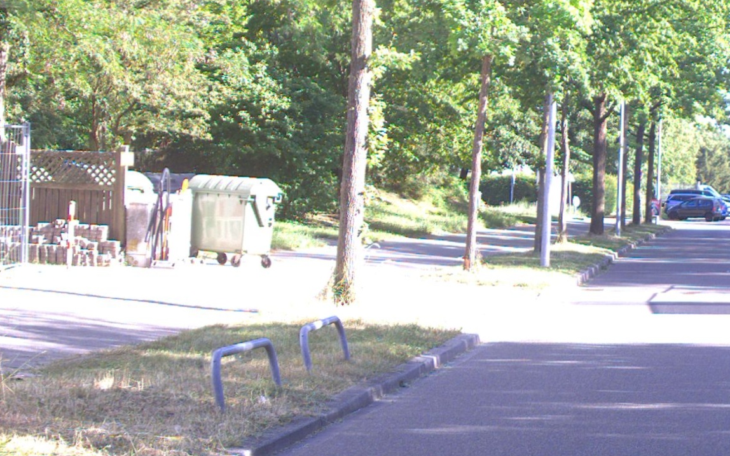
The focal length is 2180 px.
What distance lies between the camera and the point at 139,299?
25.0 m

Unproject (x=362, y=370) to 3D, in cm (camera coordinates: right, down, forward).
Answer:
(-2, 113, 1746)

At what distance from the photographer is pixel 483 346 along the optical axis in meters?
22.1

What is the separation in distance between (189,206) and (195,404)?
2087 cm

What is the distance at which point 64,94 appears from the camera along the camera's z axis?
144 feet

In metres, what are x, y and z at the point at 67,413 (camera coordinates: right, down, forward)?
(-1.79, 1.12, 13.26)

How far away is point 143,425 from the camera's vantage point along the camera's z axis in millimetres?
12726

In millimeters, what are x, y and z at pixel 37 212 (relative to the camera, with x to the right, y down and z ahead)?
(-5043, -242, 33782)

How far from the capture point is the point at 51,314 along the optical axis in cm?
2176

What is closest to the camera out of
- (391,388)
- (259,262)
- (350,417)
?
(350,417)

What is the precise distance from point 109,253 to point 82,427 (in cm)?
2065

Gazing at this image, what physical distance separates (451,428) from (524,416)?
87 cm

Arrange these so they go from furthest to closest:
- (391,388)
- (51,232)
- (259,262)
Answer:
(259,262) → (51,232) → (391,388)

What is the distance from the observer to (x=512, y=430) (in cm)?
1429

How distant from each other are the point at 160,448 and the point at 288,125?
46569mm

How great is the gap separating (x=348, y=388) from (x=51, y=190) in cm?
1829

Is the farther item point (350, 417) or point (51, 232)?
point (51, 232)

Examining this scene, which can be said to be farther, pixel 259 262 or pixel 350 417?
pixel 259 262

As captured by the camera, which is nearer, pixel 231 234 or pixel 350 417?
pixel 350 417

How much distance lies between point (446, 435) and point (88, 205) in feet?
66.1

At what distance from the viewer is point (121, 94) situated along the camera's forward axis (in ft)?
143

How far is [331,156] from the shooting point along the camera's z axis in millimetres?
59321

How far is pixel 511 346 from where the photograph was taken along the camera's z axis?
2235 cm
